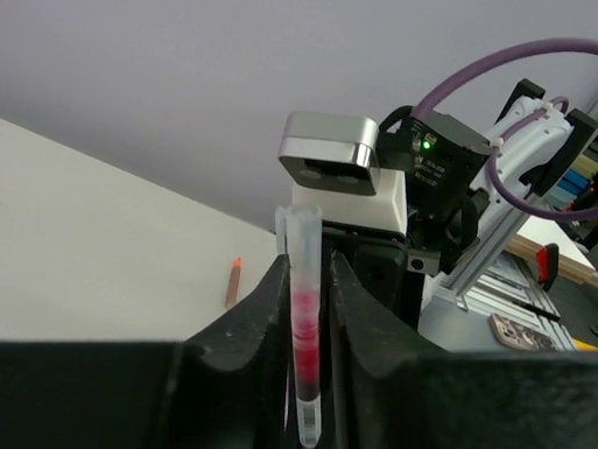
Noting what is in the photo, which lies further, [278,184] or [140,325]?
[278,184]

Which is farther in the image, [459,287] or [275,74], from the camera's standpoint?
[459,287]

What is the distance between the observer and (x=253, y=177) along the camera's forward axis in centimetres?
81.1

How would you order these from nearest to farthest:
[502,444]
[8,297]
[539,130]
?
[502,444] < [539,130] < [8,297]

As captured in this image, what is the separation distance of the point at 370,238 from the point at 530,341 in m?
0.769

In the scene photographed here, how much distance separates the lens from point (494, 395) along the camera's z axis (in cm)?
3.2

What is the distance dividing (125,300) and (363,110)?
0.456m

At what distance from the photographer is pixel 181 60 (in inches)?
28.15

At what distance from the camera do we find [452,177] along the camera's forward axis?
26.6cm

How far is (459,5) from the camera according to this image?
2.118 ft

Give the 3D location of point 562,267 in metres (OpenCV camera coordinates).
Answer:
(0.650, 0.106, 1.103)

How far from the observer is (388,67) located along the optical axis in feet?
2.293

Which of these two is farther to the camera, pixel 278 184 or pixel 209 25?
pixel 278 184

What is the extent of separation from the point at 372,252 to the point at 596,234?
4453mm

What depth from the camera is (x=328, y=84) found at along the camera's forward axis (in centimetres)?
71.9

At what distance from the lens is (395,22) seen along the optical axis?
66.4 centimetres

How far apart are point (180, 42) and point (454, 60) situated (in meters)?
0.425

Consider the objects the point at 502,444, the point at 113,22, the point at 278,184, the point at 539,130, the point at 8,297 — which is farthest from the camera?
the point at 278,184

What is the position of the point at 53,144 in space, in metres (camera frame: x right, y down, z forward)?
(-0.388, -0.128, 0.725)

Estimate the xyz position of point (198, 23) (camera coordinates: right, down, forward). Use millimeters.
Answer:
(-152, -305, 685)

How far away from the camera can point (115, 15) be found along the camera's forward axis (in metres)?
0.688

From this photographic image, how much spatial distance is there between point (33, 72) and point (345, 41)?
508 mm

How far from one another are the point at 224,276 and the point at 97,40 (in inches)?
16.63
